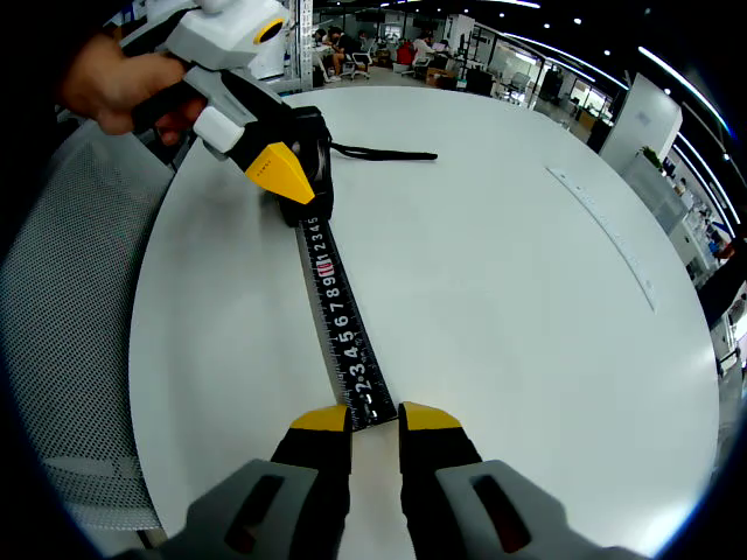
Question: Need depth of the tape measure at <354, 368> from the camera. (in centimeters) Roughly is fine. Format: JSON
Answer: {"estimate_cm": 12}

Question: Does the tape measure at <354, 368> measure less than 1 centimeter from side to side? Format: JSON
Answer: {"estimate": false}

